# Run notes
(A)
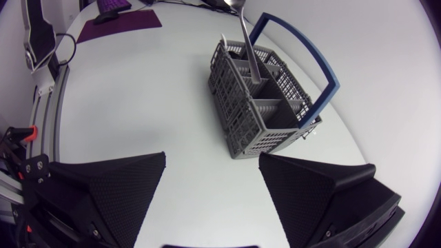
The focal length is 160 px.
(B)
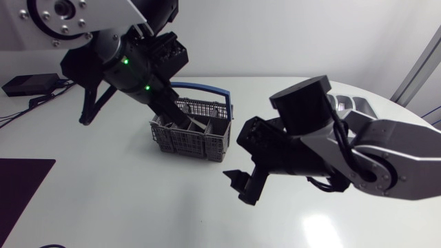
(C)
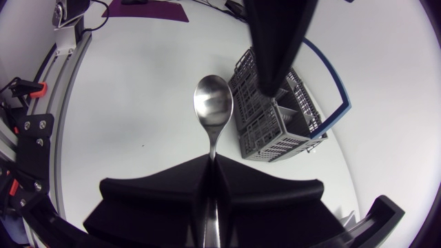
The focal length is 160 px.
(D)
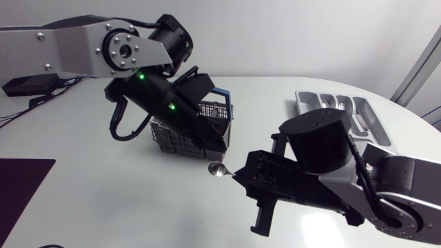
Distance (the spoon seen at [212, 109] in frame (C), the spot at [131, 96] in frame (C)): 0.22 m
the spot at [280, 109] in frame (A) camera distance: 0.25 m
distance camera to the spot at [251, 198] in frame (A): 0.25 m
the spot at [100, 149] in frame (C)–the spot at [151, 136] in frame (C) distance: 0.09 m
